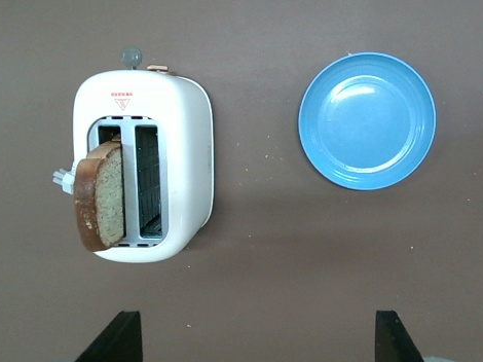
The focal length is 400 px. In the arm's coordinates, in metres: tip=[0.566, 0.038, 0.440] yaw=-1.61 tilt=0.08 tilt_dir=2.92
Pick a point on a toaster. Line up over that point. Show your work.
Toaster: at (159, 112)
Going straight down, the gripper lands at: (282, 161)
Offset right in the image ≈ -0.130 m
Offset up in the image ≈ 0.080 m
Image right, in the arm's axes = (cos(yaw), sin(yaw)) = (cos(-1.61), sin(-1.61)) = (-0.039, -0.999)
Image up, in the arm's axes = (-sin(yaw), cos(yaw)) = (0.999, -0.039)
Move = offset right × image right + offset up × image up = -0.130 × (-0.039, -0.999) + 0.080 × (0.999, -0.039) = (0.085, 0.127) m
New position = tip + move = (0.566, 0.038) + (0.085, 0.127) = (0.651, 0.165) m
Distance to move = √(0.085² + 0.127²) = 0.153 m
Lined up before moving (within 0.02 m)? 0.153 ≥ 0.02, so no
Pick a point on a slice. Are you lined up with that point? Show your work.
Slice: at (100, 184)
Going straight down, the gripper lands at: (282, 161)
Offset right in the image ≈ -0.176 m
Offset up in the image ≈ 0.012 m, ignoring height (the point only appears below the landing spot because of the viewpoint)
Image right, in the arm's axes = (cos(yaw), sin(yaw)) = (cos(-1.61), sin(-1.61)) = (-0.039, -0.999)
Image up, in the arm's axes = (-sin(yaw), cos(yaw)) = (0.999, -0.039)
Move = offset right × image right + offset up × image up = -0.176 × (-0.039, -0.999) + 0.012 × (0.999, -0.039) = (0.019, 0.175) m
New position = tip + move = (0.566, 0.038) + (0.019, 0.175) = (0.585, 0.213) m
Distance to move = √(0.019² + 0.175²) = 0.176 m
Lined up (within 0.02 m)? 0.176 ≥ 0.02, so no
